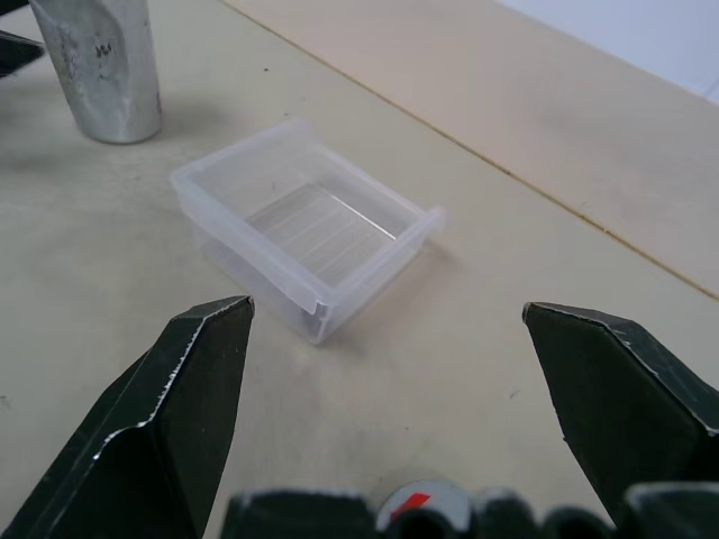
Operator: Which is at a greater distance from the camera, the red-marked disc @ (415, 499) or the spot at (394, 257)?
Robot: the spot at (394, 257)
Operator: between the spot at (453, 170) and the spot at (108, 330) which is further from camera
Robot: the spot at (453, 170)
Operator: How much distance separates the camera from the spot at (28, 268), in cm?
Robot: about 20.6 cm
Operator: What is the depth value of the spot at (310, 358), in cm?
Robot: about 20.8 cm
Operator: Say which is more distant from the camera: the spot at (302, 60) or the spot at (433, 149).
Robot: the spot at (302, 60)
